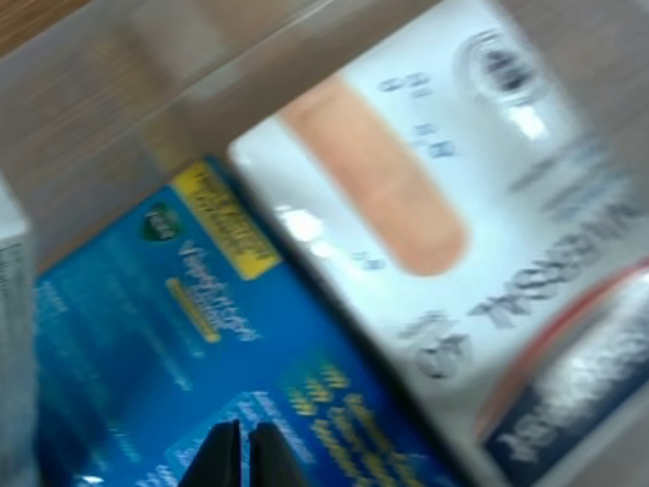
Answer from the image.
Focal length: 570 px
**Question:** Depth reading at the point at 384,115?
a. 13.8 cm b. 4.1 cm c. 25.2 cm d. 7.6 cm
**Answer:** a.

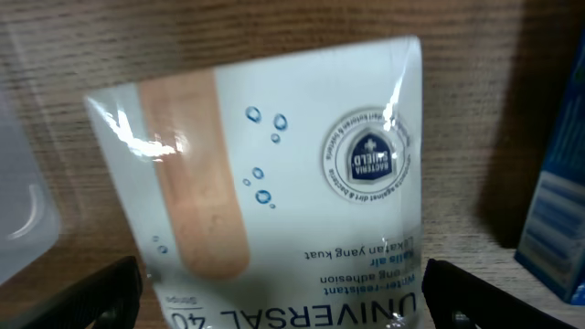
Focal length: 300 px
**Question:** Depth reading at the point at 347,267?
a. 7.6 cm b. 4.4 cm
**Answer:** a.

